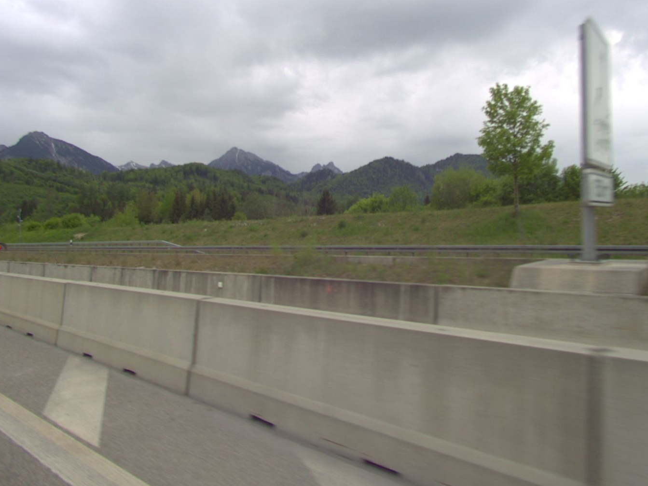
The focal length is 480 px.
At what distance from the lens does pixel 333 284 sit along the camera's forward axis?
751cm

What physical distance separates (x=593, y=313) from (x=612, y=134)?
253 cm

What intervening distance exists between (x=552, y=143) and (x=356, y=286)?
22.6m

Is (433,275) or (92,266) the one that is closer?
(433,275)

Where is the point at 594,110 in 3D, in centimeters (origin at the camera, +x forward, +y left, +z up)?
(531, -302, 144)

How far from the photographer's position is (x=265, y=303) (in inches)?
335

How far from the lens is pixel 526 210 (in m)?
26.9

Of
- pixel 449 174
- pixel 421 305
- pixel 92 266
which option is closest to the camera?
pixel 421 305

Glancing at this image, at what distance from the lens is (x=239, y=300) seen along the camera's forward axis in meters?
8.99

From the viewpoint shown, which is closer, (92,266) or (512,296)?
(512,296)

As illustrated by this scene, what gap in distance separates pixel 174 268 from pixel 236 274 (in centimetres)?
290

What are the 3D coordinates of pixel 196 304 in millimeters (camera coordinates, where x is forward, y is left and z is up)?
(9760, 2569, -1209)

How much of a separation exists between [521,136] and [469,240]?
6277 millimetres

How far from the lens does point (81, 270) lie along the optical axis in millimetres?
13691

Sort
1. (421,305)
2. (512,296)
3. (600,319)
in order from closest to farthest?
(600,319) < (512,296) < (421,305)

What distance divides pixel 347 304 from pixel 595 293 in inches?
133

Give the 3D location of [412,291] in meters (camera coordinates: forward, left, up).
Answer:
(6.59, -1.22, -0.64)

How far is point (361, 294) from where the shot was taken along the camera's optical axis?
7.12 m

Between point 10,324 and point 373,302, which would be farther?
point 10,324

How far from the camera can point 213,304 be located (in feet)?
30.8

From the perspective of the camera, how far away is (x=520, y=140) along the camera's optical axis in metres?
25.5

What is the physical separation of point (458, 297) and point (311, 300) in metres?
2.51

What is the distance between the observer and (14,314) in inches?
335
